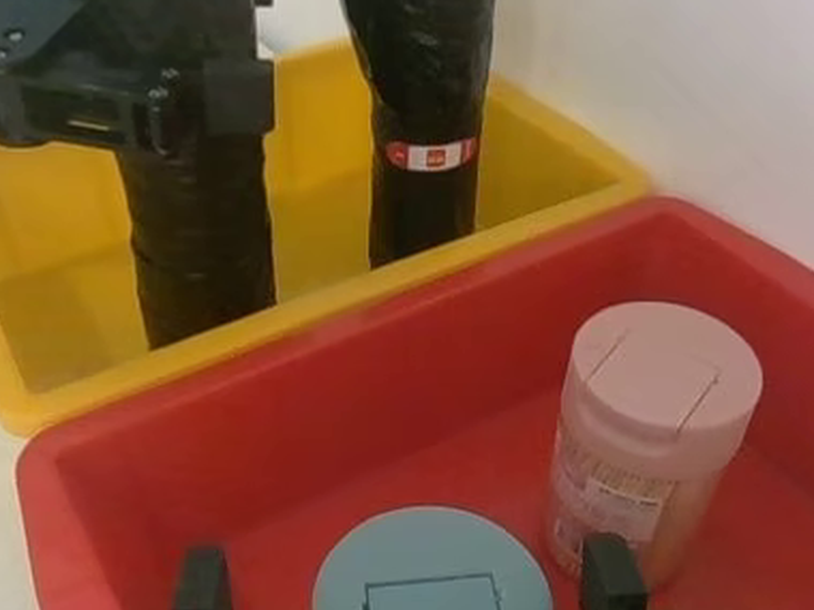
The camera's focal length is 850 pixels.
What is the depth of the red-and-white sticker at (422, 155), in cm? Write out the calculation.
True size ≈ 3.3 cm
Edge pixels: (388, 157), (474, 154)
Apparent size = √((474 - 388)² + (157 - 154)²) = 86 px
Depth = focal length × true size / apparent size = 850 × 3.3 / 86 = 32.6 cm
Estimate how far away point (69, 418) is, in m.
0.23
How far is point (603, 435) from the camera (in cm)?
21.9
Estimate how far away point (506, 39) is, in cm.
36.7
